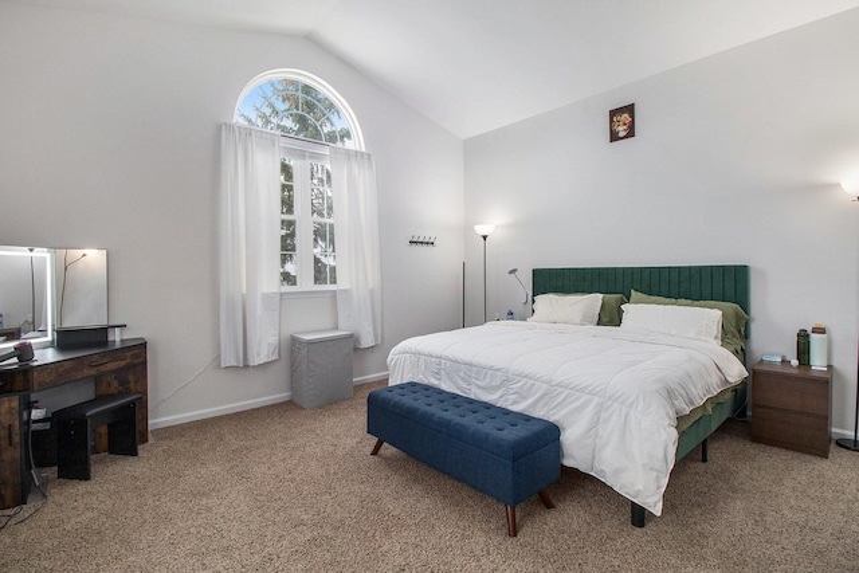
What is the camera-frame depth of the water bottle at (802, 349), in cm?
298.6
